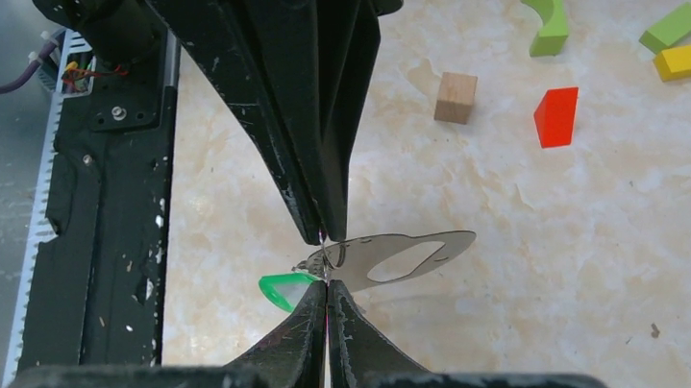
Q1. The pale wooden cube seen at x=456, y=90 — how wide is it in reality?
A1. about 30 mm

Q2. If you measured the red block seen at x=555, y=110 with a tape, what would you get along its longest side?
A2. about 47 mm

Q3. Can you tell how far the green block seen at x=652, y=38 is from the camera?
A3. about 372 mm

